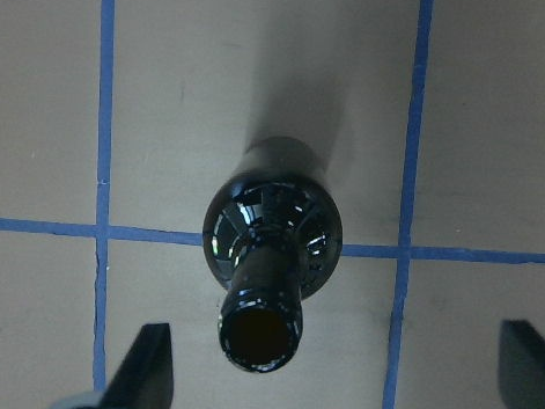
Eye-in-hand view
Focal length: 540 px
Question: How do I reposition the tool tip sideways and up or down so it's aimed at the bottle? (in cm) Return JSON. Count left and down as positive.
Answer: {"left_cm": 2.1, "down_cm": -1.1}

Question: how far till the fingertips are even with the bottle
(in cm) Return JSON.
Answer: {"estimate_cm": 9.4}

